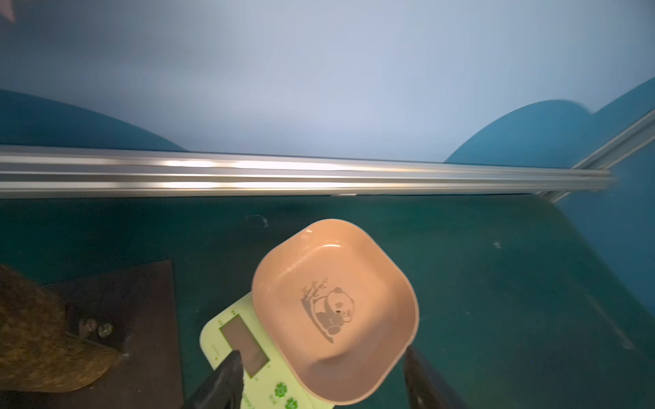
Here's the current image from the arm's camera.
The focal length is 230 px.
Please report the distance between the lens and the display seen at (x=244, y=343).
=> 8.7 inches
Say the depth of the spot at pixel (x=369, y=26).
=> 8.1 inches
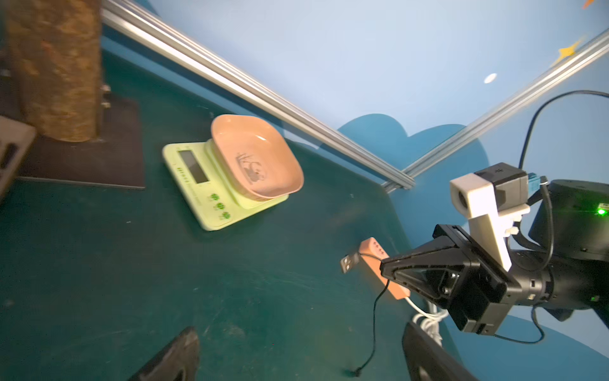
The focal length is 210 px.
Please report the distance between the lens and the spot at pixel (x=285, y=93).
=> 18.1 inches
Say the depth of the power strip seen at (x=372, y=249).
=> 19.3 inches
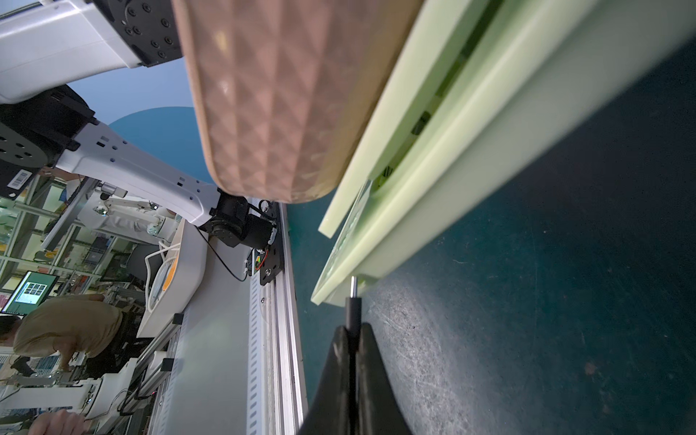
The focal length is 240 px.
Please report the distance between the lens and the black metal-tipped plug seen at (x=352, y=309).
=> 3.6 inches
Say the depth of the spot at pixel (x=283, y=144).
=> 2.7 inches
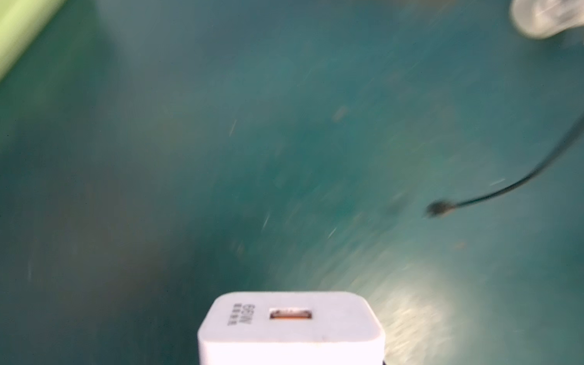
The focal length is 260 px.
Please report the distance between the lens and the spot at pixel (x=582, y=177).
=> 9.5 inches
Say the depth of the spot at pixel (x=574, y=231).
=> 8.8 inches
